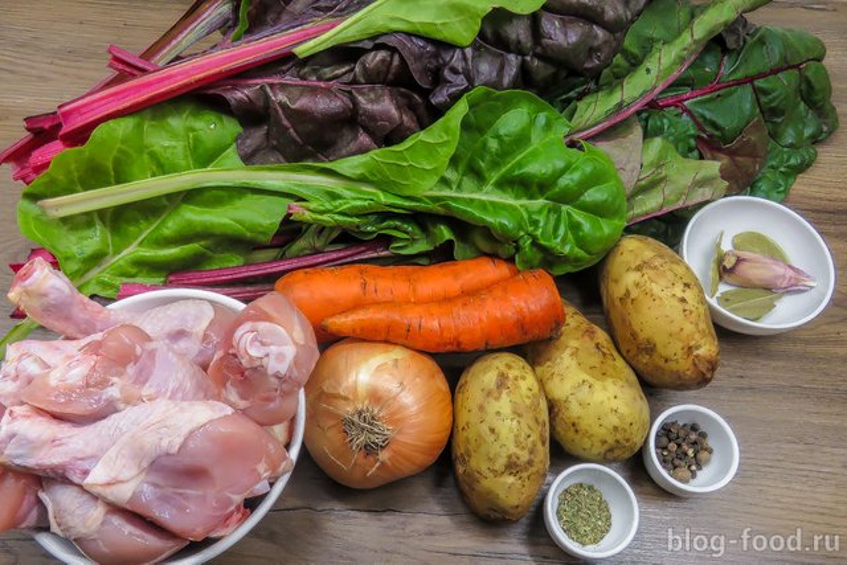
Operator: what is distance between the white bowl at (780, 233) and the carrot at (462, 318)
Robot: 0.206 meters.
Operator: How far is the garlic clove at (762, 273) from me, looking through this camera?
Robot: 0.672 meters.
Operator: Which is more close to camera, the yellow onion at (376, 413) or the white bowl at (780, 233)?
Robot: The yellow onion.
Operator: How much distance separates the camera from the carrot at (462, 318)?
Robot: 0.640 meters.
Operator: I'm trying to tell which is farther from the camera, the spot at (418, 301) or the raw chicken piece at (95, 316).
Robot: The spot at (418, 301).
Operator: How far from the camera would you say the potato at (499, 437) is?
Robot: 0.600 meters.
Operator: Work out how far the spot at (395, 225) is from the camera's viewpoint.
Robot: 0.637 meters.
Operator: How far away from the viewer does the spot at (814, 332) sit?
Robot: 0.686 meters.
